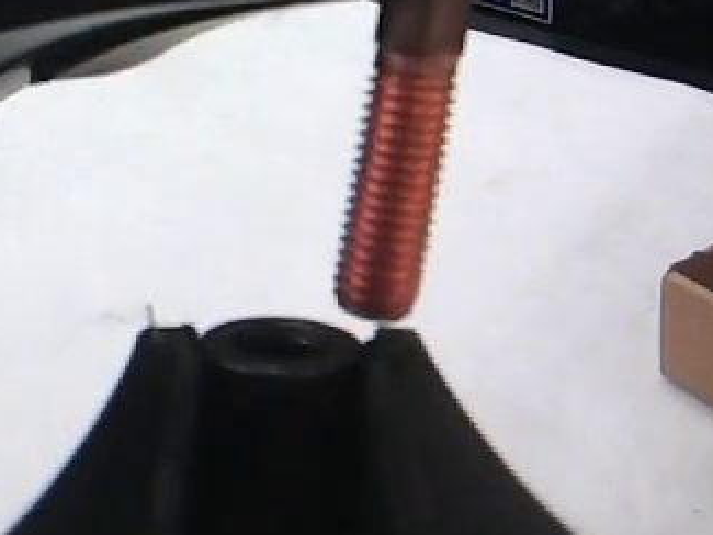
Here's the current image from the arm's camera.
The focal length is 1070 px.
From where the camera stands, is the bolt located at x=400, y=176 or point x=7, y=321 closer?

bolt located at x=400, y=176

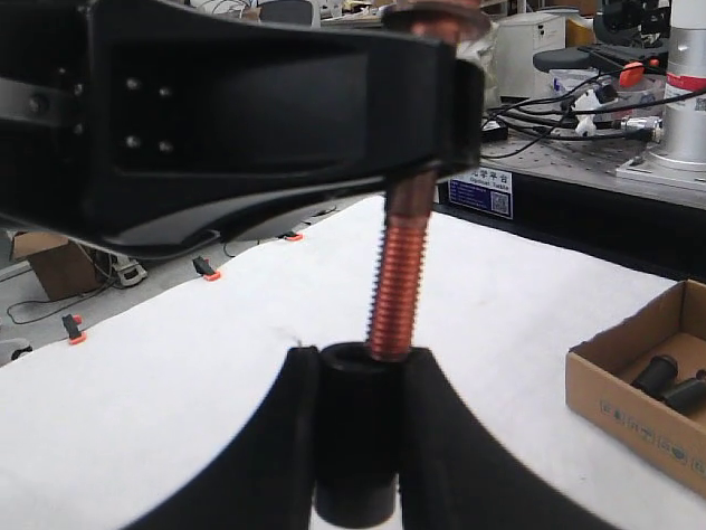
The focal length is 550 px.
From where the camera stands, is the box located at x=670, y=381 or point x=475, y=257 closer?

box located at x=670, y=381

